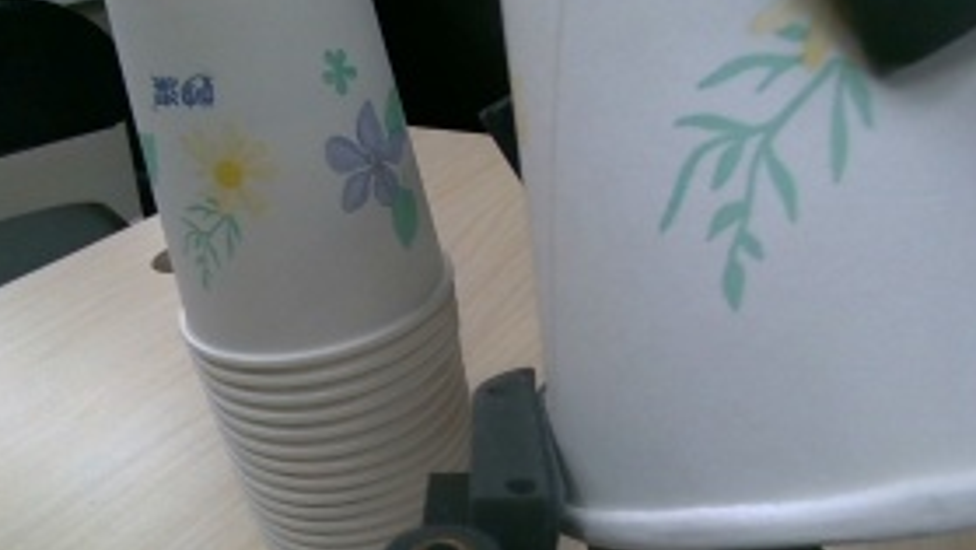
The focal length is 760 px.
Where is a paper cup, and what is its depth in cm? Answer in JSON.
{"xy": [848, 366], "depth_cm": 7.0}
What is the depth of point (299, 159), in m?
0.154
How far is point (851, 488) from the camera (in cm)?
7.0
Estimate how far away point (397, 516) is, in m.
0.211
